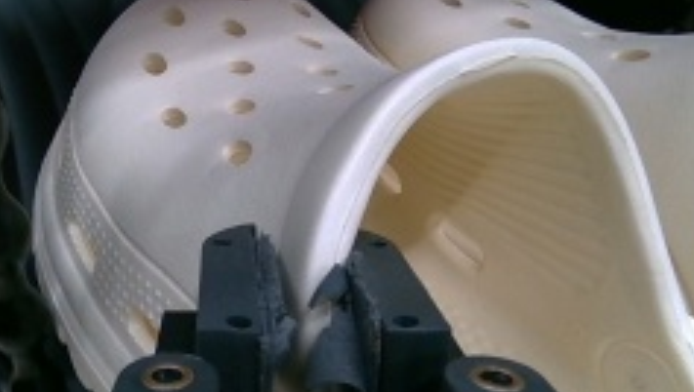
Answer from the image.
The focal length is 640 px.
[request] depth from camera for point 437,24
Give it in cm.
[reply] 20.8 centimetres
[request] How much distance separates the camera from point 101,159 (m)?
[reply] 0.139 metres
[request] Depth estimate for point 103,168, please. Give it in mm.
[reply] 138 millimetres
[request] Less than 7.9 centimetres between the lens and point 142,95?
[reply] No
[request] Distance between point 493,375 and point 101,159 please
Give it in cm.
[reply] 10.1 centimetres
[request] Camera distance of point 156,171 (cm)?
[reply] 13.3 centimetres
